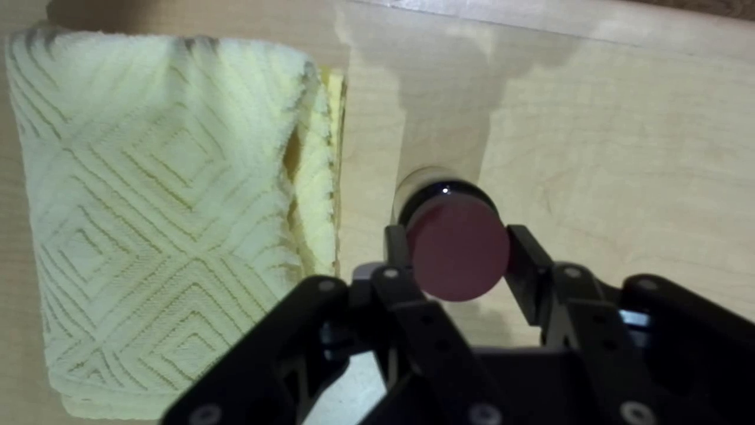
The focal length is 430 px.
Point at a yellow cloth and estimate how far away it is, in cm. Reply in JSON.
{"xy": [179, 128], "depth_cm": 19.9}
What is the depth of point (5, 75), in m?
0.24
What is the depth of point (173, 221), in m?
0.22
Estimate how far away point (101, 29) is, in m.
0.24
